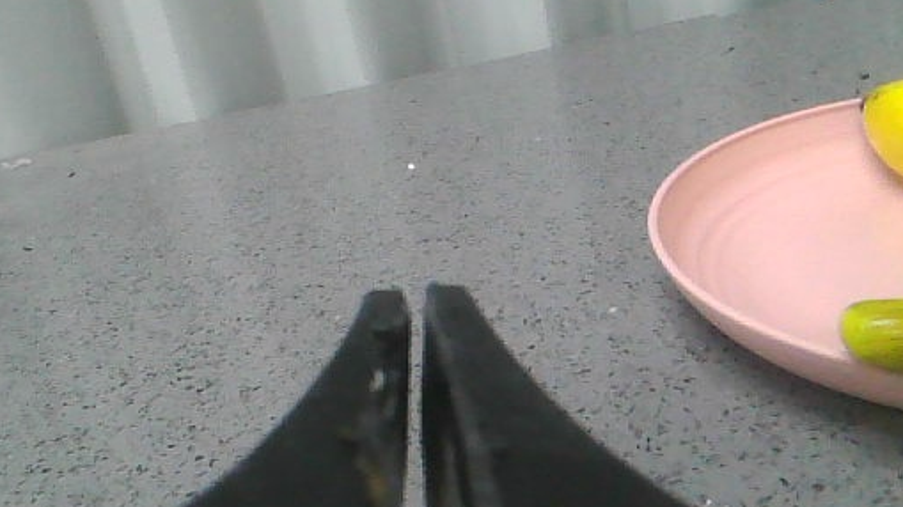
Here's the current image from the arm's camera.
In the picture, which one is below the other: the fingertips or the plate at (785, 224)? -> The fingertips
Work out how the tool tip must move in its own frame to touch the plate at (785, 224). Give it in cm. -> Right by 14.7 cm, then down by 7.5 cm, then forward by 20.6 cm
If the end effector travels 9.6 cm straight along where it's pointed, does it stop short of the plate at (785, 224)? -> Yes
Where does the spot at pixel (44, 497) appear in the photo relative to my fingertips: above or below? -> Below
